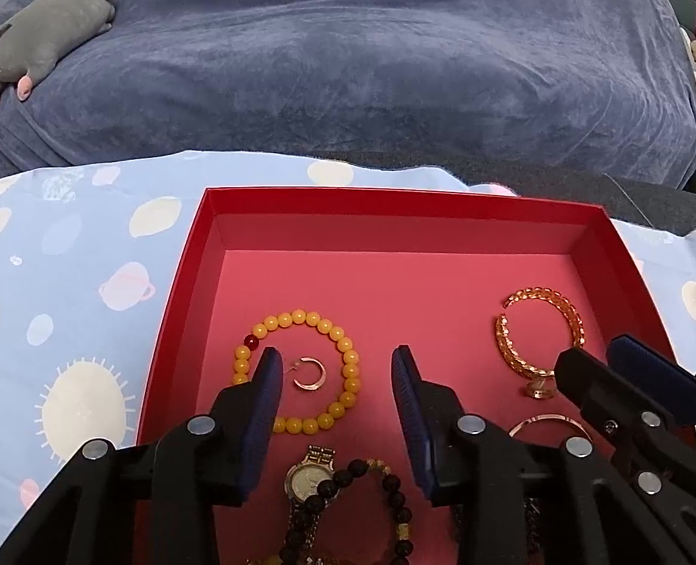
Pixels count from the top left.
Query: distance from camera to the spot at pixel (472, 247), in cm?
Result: 21.7 centimetres
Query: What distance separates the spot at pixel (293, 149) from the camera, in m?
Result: 0.664 metres
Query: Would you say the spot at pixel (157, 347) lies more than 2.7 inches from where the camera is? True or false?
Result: True
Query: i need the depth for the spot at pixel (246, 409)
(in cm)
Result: 8.6 centimetres
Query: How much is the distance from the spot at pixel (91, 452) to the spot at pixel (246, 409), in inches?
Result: 1.6 inches
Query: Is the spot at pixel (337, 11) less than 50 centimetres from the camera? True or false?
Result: False
